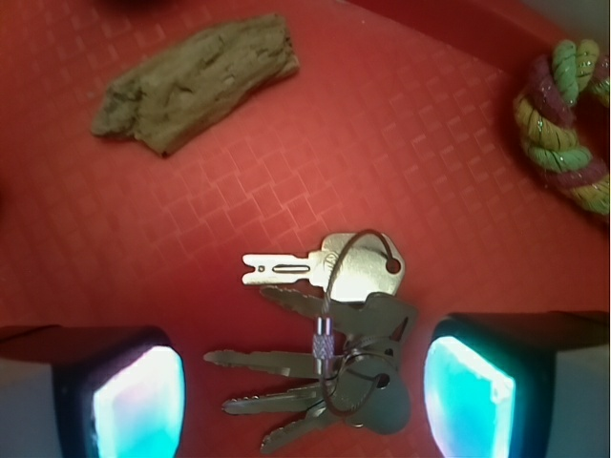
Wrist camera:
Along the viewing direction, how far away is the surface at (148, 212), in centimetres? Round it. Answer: 10 centimetres.
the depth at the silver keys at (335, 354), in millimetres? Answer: About 98 millimetres from the camera.
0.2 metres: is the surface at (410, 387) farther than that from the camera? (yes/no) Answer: no
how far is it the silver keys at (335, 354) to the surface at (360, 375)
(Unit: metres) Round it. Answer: Approximately 0.01 metres.
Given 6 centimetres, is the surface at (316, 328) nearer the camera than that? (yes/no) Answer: no
